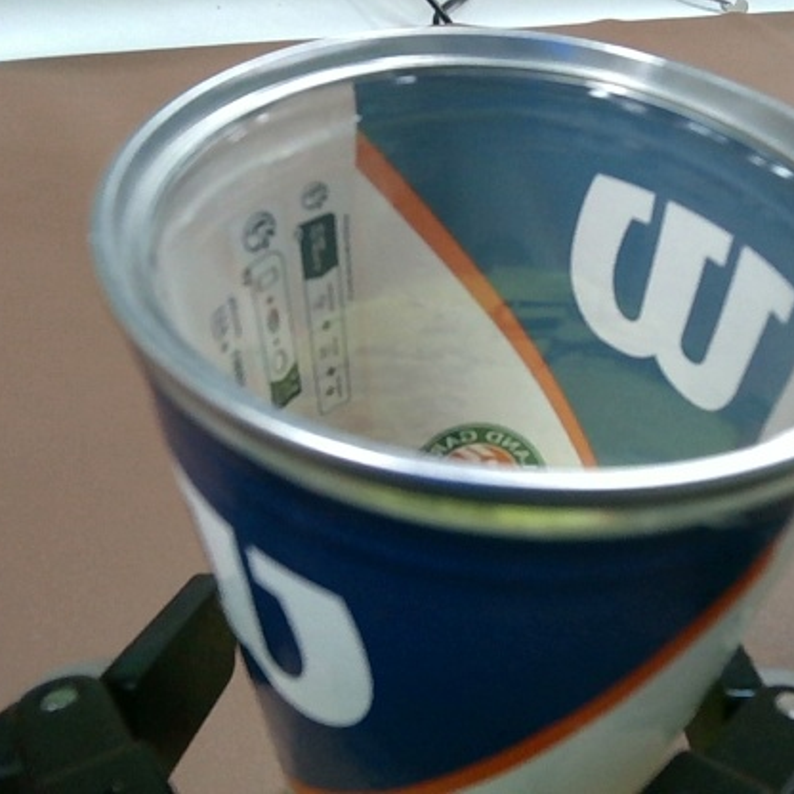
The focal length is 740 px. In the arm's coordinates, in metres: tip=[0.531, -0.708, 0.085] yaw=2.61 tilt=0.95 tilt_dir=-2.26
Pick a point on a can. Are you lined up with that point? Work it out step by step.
Can: at (523, 331)
Where the gripper would land if lowered straight down: (404, 764)
Error right in the picture ≈ 0.005 m
Error up in the picture ≈ 0.039 m
Picture right, in the arm's axes = (cos(yaw), sin(yaw)) = (cos(2.61), sin(2.61)) = (-0.862, 0.507)
Picture up, in the arm's axes = (-sin(yaw), cos(yaw)) = (-0.507, -0.862)
Move = error right · picture right + error up · picture up = 0.005 · (-0.862, 0.507) + 0.039 · (-0.507, -0.862) = (-0.024, -0.031) m
Target = tip + move = (0.531, -0.708) + (-0.024, -0.031) = (0.507, -0.739) m
Distance to move = √((-0.024)² + (-0.031)²) = 0.039 m
Lined up (within 0.02 m)? 0.039 ≥ 0.02, so no
